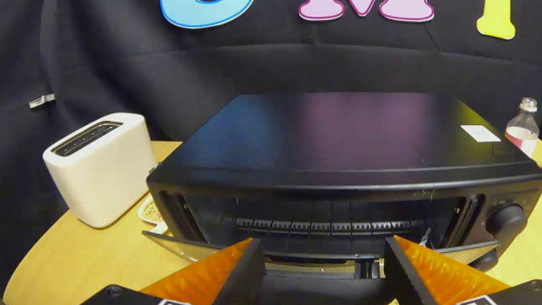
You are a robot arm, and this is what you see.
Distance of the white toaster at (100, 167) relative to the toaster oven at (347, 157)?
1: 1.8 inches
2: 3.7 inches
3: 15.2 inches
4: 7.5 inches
3
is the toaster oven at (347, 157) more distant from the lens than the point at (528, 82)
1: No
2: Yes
1
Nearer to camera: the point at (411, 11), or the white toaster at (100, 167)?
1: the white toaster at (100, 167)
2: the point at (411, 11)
1
